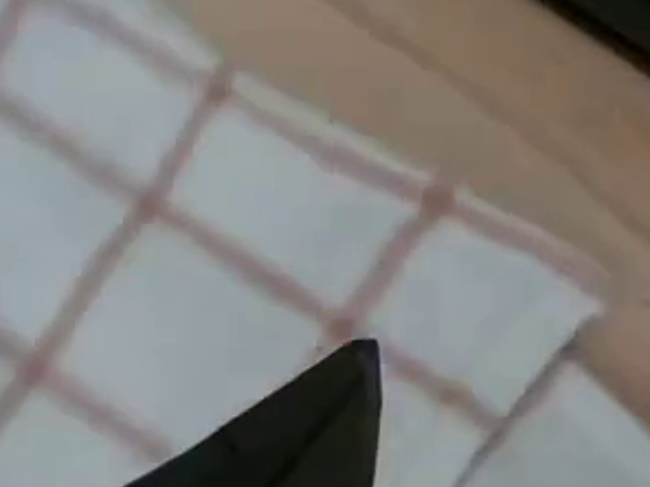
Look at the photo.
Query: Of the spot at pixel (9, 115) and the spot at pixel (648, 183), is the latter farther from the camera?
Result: no
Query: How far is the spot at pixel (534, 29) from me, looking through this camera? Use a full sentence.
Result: Seen from the camera, the spot at pixel (534, 29) lies at a depth of 21.0 cm.
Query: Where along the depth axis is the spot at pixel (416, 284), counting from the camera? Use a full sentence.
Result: The camera sees the spot at pixel (416, 284) at a depth of 20.5 cm.
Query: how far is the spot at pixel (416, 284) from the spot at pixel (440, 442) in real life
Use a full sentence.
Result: The Euclidean distance from the spot at pixel (440, 442) to the spot at pixel (416, 284) measures 4.5 cm.
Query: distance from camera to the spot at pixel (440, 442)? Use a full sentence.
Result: The estimated depth of the spot at pixel (440, 442) from the camera is 19.7 cm.
